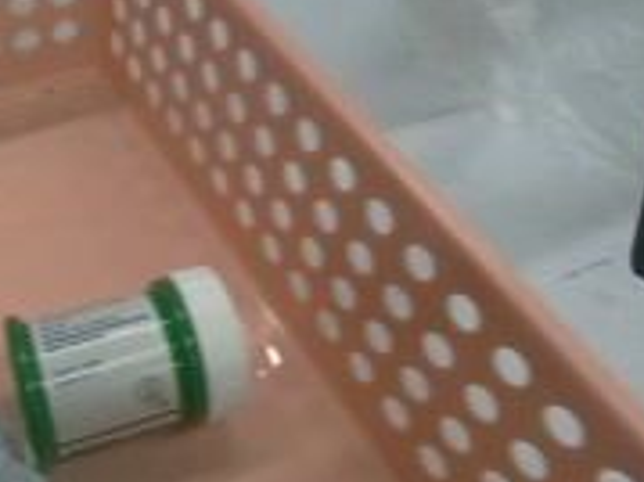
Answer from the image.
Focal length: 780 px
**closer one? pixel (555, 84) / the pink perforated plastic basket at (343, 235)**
pink perforated plastic basket at (343, 235)

